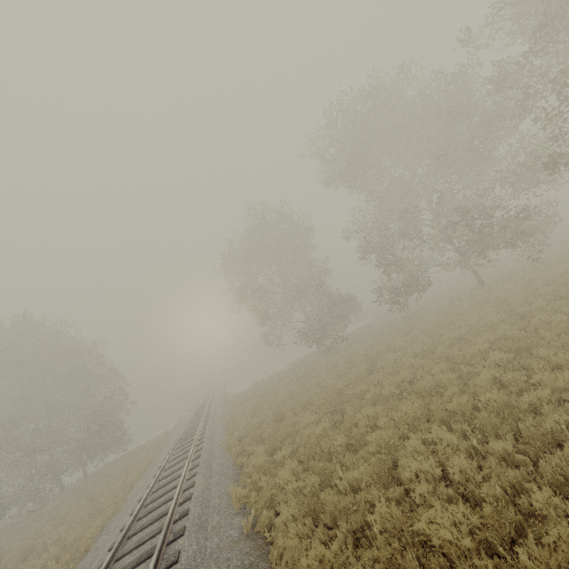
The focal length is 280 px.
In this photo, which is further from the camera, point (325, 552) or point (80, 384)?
point (80, 384)

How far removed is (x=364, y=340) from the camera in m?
24.6

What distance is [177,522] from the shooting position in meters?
7.94

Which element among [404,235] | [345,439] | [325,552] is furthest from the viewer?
[404,235]

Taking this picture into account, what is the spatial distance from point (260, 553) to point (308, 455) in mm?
3065

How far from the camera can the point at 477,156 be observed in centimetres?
1709

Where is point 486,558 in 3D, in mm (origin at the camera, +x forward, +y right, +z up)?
(3625, 2577, -3495)

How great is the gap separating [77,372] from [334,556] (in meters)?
28.4

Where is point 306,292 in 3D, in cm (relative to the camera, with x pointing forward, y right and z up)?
(2702, 207, -72)

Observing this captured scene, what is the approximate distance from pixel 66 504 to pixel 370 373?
23007 mm

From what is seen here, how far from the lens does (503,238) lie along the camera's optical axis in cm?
1584

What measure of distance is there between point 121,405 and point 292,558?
1140 inches

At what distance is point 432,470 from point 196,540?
559 cm

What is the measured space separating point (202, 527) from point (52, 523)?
52.8ft

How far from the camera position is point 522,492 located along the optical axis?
4.51 m

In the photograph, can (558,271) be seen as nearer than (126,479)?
Yes

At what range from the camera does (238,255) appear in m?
34.0

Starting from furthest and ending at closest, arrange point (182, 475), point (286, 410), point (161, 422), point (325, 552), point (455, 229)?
point (161, 422) > point (455, 229) > point (286, 410) > point (182, 475) > point (325, 552)

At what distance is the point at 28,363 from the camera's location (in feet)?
78.1

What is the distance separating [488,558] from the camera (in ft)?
12.5

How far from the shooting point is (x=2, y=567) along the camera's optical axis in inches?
481

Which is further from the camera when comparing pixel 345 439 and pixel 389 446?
pixel 345 439
